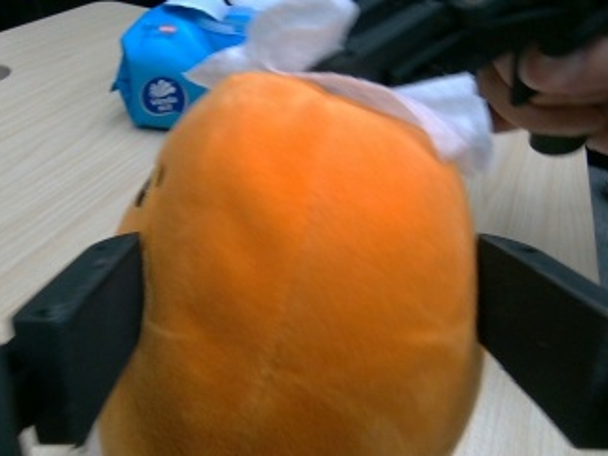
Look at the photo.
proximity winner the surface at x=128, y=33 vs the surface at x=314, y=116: the surface at x=314, y=116
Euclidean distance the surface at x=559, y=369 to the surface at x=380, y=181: 4.4 centimetres
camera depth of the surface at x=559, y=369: 7.2 centimetres
